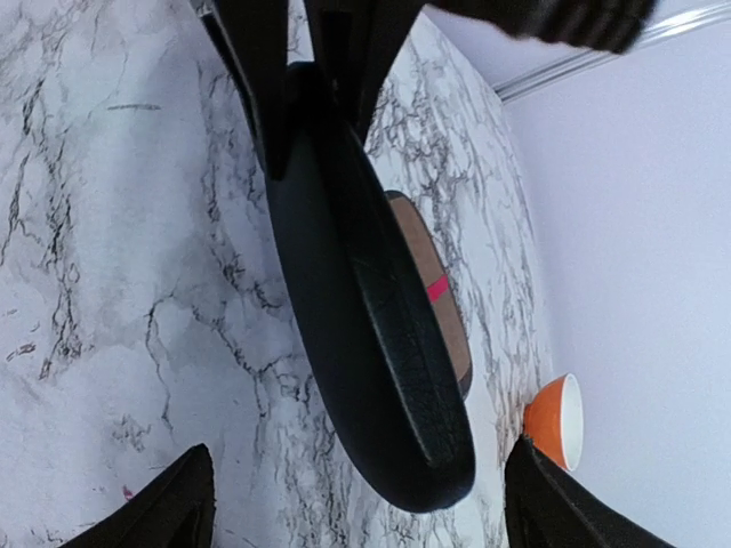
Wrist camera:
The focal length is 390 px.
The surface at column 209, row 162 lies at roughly 19.0 cm from the camera.
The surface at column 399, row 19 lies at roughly 9.7 cm from the camera.
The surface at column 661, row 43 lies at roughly 50.9 cm from the camera.
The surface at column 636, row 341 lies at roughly 47.9 cm from the camera.
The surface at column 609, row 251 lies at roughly 54.1 cm from the camera.
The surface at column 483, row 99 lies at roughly 59.9 cm from the camera.
